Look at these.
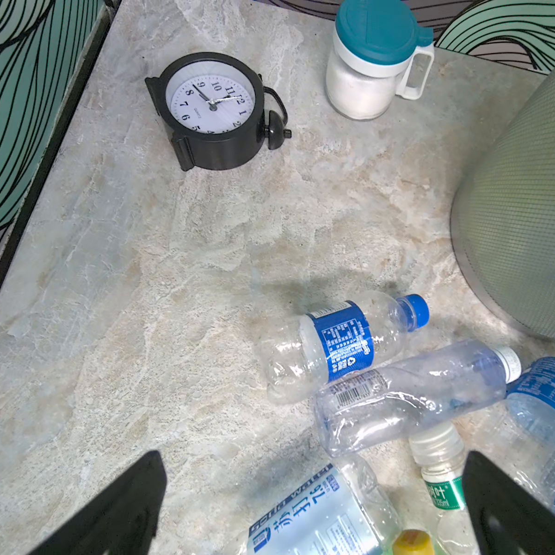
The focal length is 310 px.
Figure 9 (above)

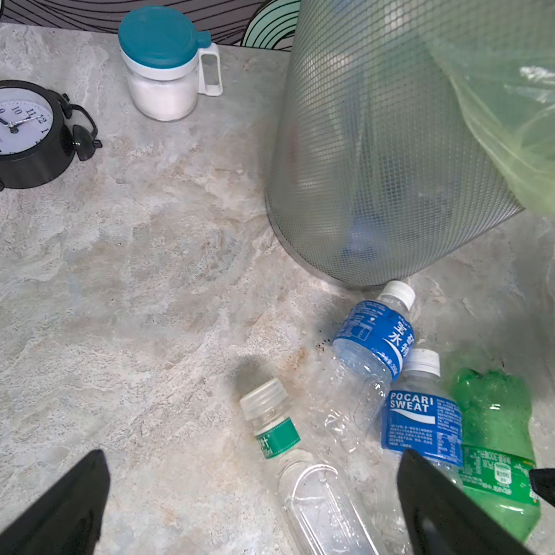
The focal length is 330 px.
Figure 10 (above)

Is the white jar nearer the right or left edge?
left

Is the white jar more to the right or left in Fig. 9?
right

